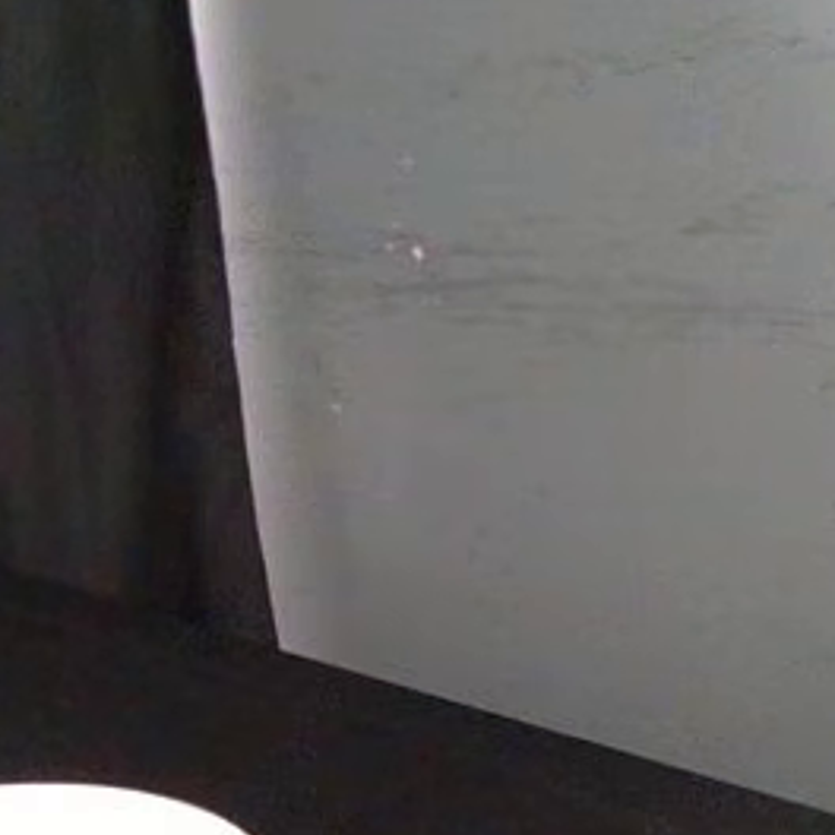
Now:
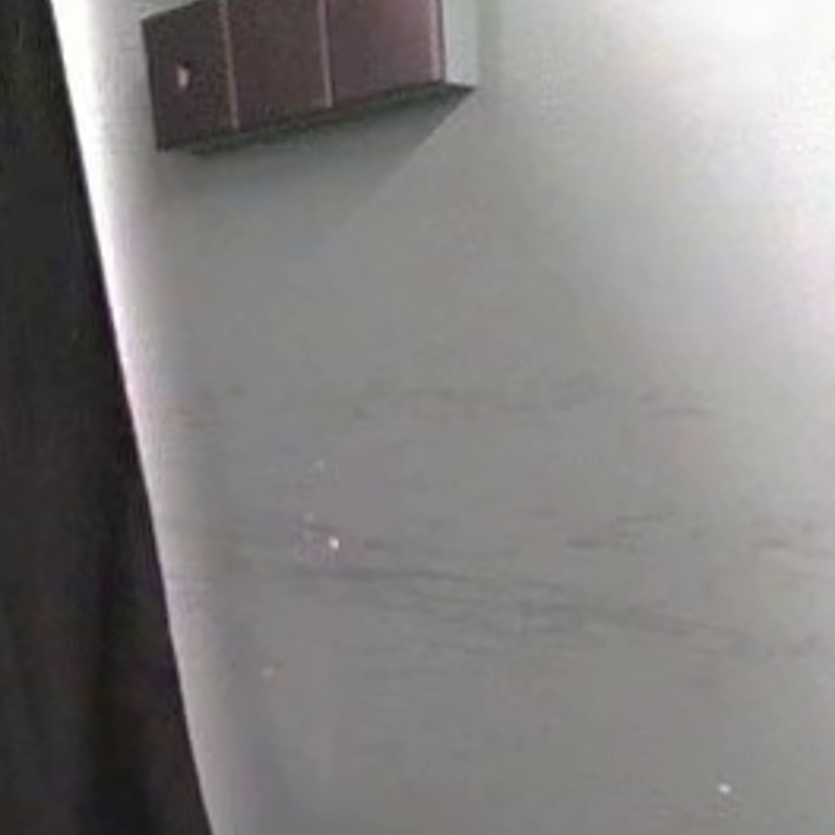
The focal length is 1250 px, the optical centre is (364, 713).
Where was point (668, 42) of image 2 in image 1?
out of view
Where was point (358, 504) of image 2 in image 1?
[448, 203]
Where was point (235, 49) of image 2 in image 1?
out of view
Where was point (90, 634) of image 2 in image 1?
[146, 352]
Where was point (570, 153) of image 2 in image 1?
out of view
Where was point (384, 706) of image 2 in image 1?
[461, 439]
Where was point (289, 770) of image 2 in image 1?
[352, 518]
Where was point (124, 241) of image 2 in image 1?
out of view
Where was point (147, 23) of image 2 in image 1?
out of view
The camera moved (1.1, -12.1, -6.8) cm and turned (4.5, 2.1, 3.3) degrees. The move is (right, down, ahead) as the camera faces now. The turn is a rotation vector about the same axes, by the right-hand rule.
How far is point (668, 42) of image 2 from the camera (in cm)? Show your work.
Same point in image 1: out of view, so can't triangulate
Depth by eye ~ 68.1 cm
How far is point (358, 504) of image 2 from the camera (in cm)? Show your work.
Same point in image 1: (448, 203)
Lens distortion: small
Without the rotation = (448, 203) rotated by (-4.5, -2.1, -3.3) degrees = (375, 312)
Disparity in y = 312 - 504 = -192 px
Pixels from centre = 312 - 713 = -401 px
Depth = (focal length * move down - pixels from centre * move ahead) / disparity = (1250 * (-12.1) - (-401) * (-6.8)) / (-192) = (-15125 - 2726.8) / (-192) = -17851.8 / (-192) = 93.0 cm
